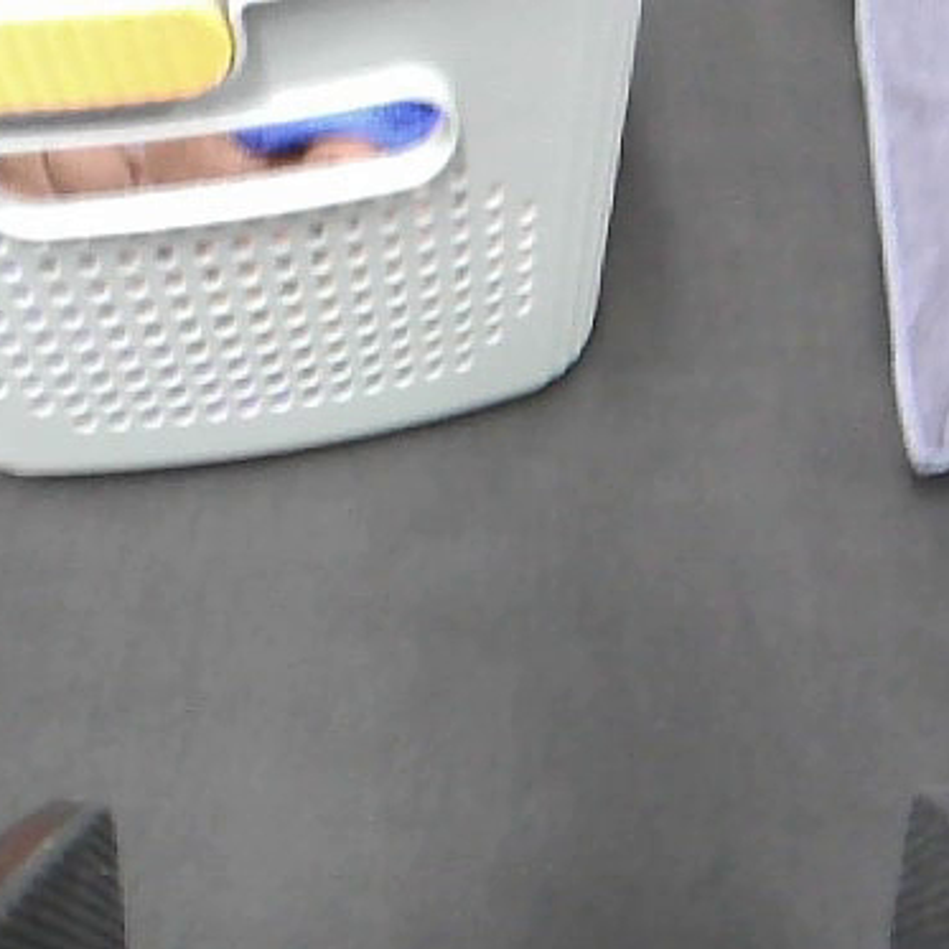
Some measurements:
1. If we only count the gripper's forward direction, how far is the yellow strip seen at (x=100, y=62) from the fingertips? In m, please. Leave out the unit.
0.191
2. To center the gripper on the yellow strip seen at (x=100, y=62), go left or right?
left
